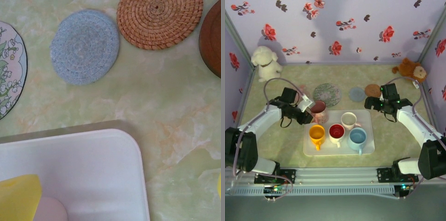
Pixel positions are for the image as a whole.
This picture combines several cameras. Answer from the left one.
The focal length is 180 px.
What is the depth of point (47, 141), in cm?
24.3
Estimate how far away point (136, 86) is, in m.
0.225
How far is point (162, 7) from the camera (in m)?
0.223
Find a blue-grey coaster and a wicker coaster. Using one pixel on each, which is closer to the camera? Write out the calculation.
Blue-grey coaster: pixel (85, 46), depth ~ 24.5 cm
Wicker coaster: pixel (159, 20), depth ~ 22.2 cm
Depths: 22.2 < 24.5
Closer to the camera: wicker coaster
